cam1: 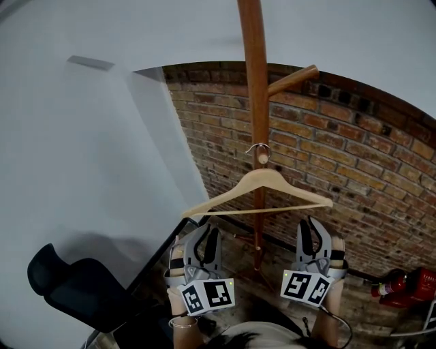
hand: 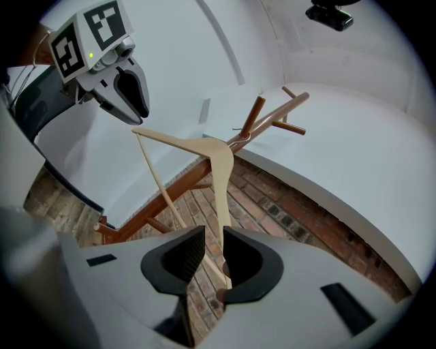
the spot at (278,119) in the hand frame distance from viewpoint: 24 cm
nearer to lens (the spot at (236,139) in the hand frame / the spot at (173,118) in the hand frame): The spot at (236,139) in the hand frame
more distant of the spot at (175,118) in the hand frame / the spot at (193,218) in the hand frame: The spot at (175,118) in the hand frame
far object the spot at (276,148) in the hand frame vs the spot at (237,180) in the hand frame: The spot at (237,180) in the hand frame
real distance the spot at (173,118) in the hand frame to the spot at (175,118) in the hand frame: 2 cm
